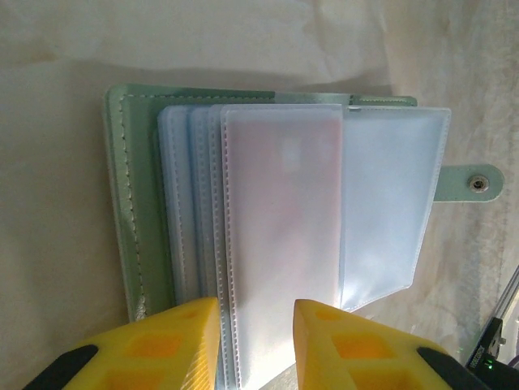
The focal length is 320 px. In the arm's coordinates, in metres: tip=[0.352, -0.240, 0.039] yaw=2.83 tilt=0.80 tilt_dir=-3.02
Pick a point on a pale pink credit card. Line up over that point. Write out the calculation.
Pale pink credit card: at (280, 219)
Where the gripper would land: (244, 307)
Gap right in the picture ≈ 0.013 m
Gap up in the picture ≈ 0.026 m
Picture right, in the arm's axes = (cos(yaw), sin(yaw)) = (cos(2.83), sin(2.83)) = (-0.952, 0.307)
Picture up, in the arm's axes = (-sin(yaw), cos(yaw)) = (-0.307, -0.952)
Move = gap right · picture right + gap up · picture up = 0.013 · (-0.952, 0.307) + 0.026 · (-0.307, -0.952) = (-0.020, -0.021) m
New position = tip + move = (0.352, -0.240) + (-0.020, -0.021) = (0.332, -0.261) m
Length of the move = √((-0.020)² + (-0.021)²) = 0.029 m
Lined up before the move (within 0.02 m)? 0.029 ≥ 0.02, so no
